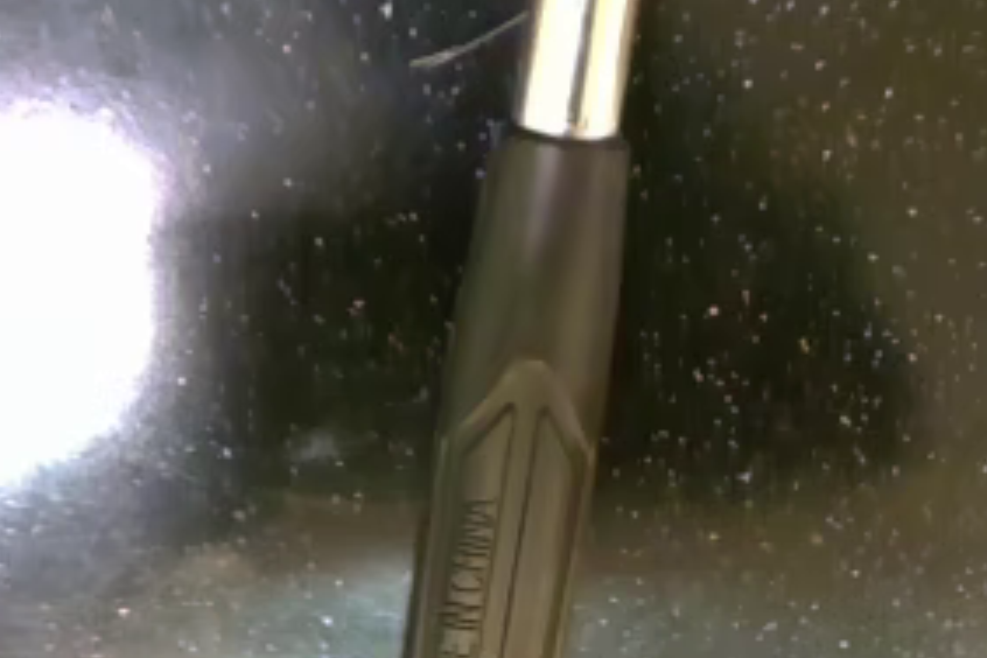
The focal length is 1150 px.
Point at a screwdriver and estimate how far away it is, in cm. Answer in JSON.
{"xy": [533, 309], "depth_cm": 10.4}
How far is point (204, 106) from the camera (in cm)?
10.7
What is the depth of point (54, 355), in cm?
11.1
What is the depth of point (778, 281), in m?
0.12
